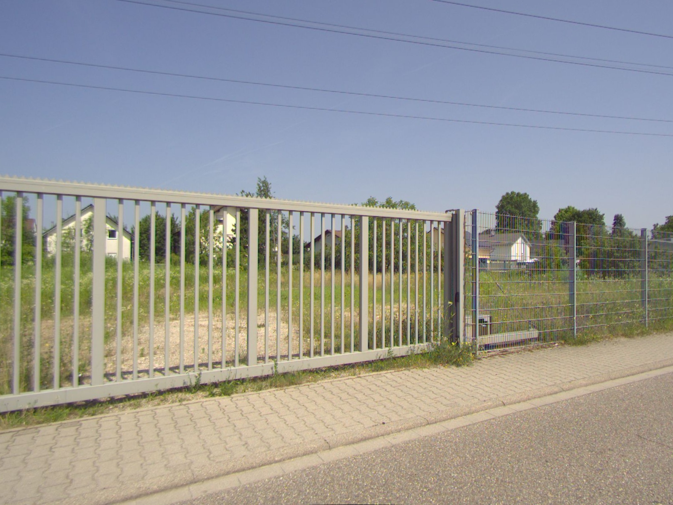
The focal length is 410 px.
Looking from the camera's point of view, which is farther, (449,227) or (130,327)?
(130,327)

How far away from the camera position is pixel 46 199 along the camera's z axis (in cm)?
388

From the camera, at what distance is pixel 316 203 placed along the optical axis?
5139 mm

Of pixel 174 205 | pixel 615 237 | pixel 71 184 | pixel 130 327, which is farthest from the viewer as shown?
pixel 615 237

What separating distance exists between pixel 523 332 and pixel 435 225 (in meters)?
2.44

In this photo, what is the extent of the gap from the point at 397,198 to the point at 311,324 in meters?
28.7

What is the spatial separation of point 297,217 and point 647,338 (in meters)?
6.65

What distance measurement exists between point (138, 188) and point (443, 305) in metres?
4.26

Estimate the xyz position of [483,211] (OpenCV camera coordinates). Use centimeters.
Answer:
(221, -60, 610)

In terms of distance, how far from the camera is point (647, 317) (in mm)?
7740

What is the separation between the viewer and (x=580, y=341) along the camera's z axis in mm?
6785

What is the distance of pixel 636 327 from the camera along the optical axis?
7939 mm

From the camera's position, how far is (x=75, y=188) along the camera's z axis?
3.96 meters

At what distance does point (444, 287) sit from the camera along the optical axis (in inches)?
242

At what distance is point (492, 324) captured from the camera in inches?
291

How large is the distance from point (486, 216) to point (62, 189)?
5244mm

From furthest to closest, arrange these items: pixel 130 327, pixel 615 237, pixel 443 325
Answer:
pixel 615 237 → pixel 130 327 → pixel 443 325

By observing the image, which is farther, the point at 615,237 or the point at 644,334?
the point at 615,237

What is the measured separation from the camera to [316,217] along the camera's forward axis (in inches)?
205

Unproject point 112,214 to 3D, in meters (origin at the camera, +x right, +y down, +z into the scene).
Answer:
(-2.16, -0.35, 4.14)

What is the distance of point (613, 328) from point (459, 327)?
3940 mm

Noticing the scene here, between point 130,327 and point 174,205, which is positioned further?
point 130,327

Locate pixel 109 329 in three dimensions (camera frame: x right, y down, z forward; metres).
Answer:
(-4.58, 1.51, 8.65)
